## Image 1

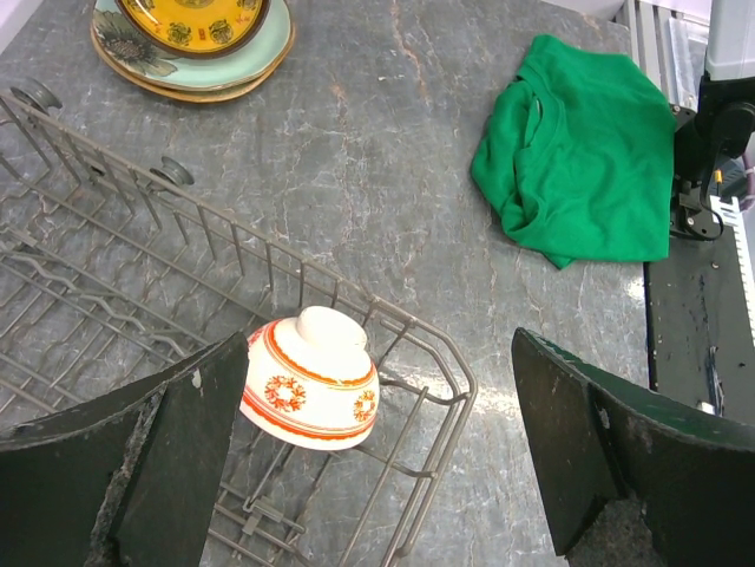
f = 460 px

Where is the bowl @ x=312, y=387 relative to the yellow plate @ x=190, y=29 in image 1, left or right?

Right

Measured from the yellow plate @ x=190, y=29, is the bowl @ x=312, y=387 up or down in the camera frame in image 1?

Down

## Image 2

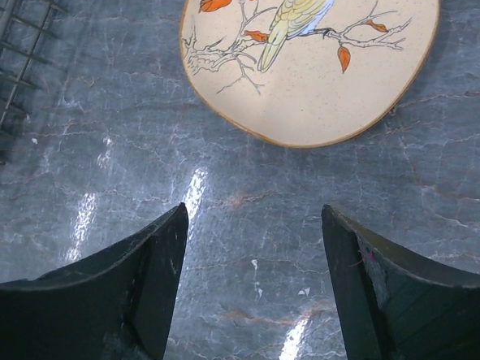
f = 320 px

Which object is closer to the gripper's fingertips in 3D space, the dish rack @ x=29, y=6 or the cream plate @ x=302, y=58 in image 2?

The cream plate

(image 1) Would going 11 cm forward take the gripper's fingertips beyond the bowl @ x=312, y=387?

Yes

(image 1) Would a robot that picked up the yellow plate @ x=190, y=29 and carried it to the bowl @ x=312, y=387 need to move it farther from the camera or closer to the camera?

Closer

